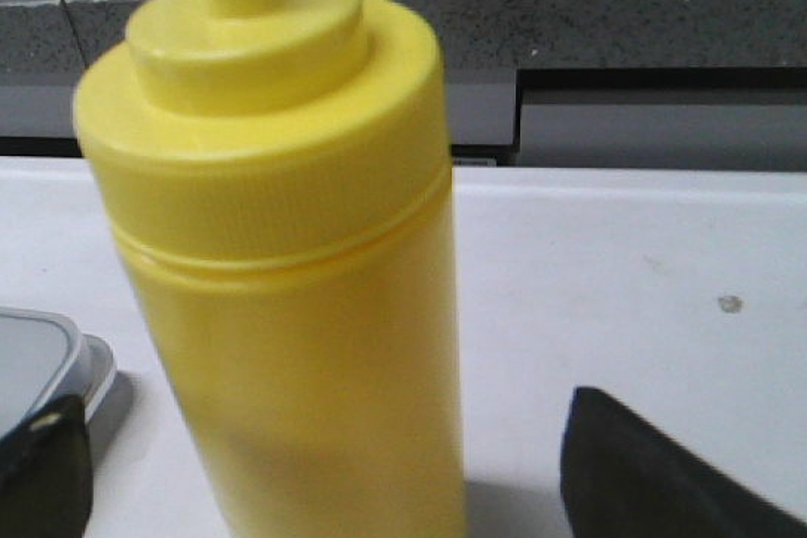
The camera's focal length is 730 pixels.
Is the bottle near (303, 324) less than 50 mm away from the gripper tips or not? Yes.
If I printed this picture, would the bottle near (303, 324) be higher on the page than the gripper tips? Yes.
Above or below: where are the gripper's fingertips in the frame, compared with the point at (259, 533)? Above.
